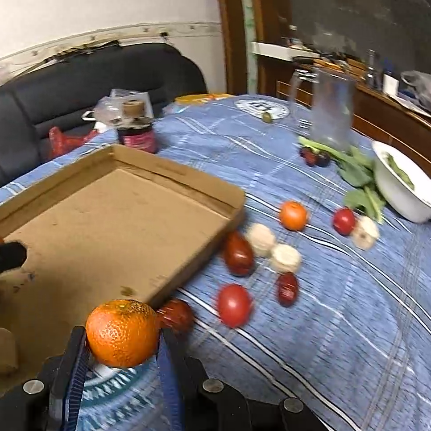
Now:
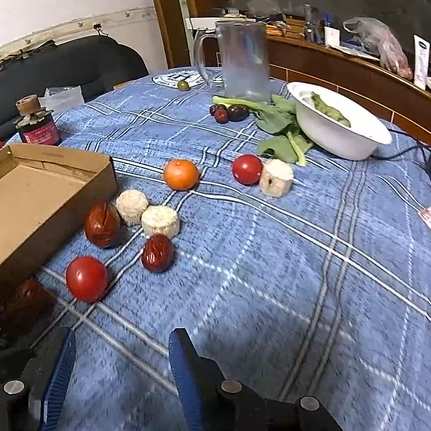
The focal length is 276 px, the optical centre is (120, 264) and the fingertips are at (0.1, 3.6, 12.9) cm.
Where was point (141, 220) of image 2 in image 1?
[271, 255]
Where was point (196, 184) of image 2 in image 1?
[303, 226]
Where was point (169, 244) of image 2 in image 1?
[295, 282]
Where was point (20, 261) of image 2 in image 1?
[173, 283]
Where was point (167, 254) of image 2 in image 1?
[298, 291]
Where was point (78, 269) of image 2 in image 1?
[230, 296]
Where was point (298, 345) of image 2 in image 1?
[379, 375]
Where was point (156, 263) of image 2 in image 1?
[291, 299]
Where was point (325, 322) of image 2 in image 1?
[398, 359]
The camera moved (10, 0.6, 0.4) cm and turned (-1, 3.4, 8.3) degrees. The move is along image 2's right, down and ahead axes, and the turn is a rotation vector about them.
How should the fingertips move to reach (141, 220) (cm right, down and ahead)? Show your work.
Same point in image 1: (271, 255)
Lens distortion: too large to triangulate
Estimated depth: about 21.7 cm
Right of the camera = (x - centre x) * depth / focal length = (141 - 120) * 21.7 / 276 = 1.7 cm
Down from the camera = (y - centre y) * depth / focal length = (220 - 264) * 21.7 / 276 = -3.5 cm
From the fingertips = (right, down, depth) - fingertips = (1.7, -3.5, 21.7) - (0.1, 3.6, 12.9) = (1.6, -7.1, 8.8) cm
Between the fingers? no
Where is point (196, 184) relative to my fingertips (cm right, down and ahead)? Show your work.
Same point in image 1: (303, 226)
Lens distortion: too large to triangulate
Estimated depth: about 25.4 cm
Right of the camera: about 7.3 cm
Down from the camera: about -7.8 cm
From the fingertips = (right, down, depth) - fingertips = (7.3, -7.8, 25.4) - (0.1, 3.6, 12.9) = (7.2, -11.4, 12.5) cm
Between the fingers? no
